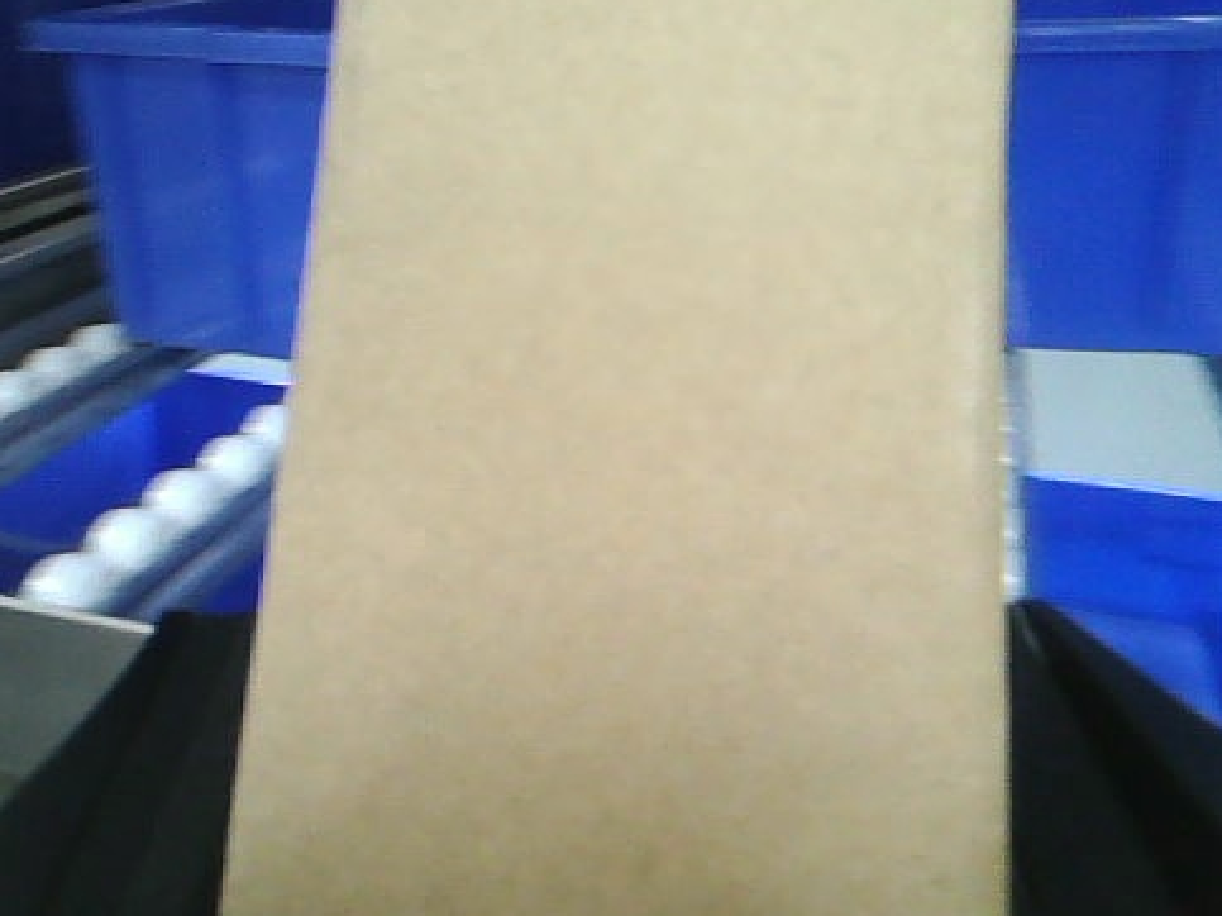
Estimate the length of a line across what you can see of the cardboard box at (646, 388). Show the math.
Actual span: about 4.7 cm
Edge pixels: (294, 388), (1002, 390)
Apparent span = sqrt((1002 - 294)^2 + (390 - 388)^2) = 708 px
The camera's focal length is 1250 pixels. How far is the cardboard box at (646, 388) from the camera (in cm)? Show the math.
Depth = focal length * actual span / apparent span = 1250 * 4.7 / 708 = 8.3 cm
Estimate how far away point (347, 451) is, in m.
0.09
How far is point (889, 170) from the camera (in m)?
0.08
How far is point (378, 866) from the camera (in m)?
0.08
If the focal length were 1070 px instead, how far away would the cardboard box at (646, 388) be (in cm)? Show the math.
Depth = focal length * actual span / apparent span = 1070 * 4.7 / 708 = 7.1 cm
